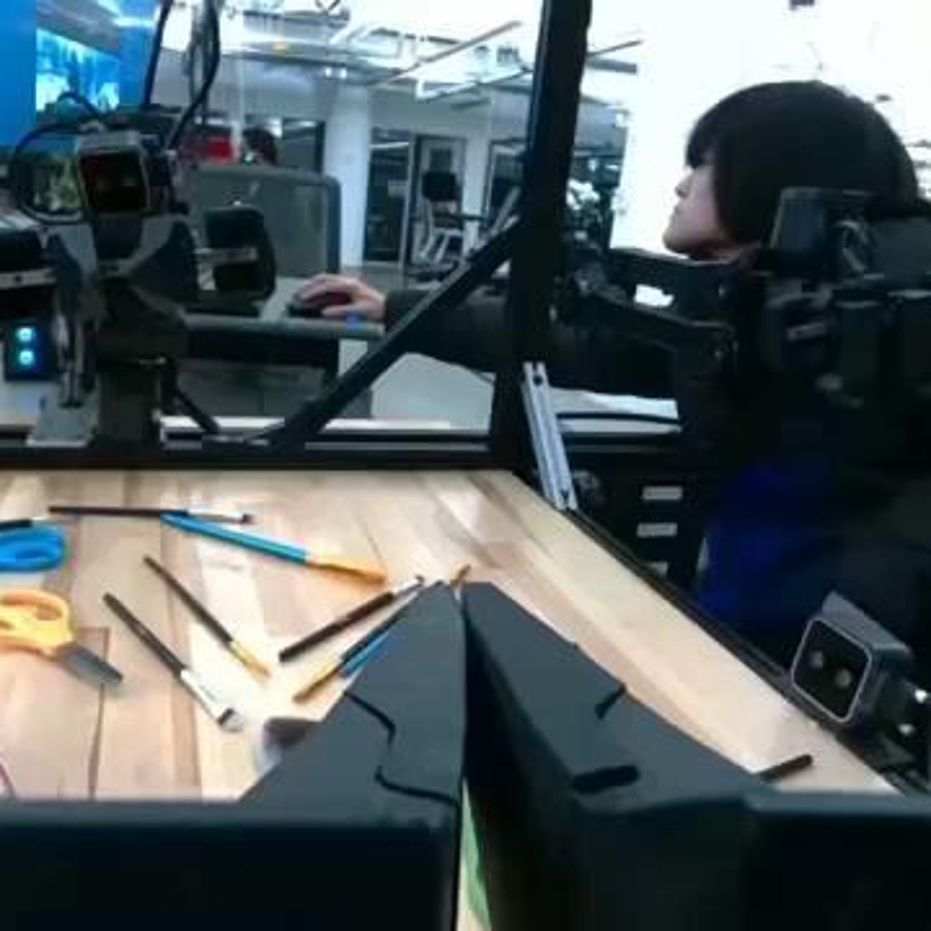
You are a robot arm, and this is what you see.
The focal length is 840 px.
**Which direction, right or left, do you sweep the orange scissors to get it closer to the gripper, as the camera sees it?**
right

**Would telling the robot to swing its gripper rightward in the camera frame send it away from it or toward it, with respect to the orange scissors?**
away from it

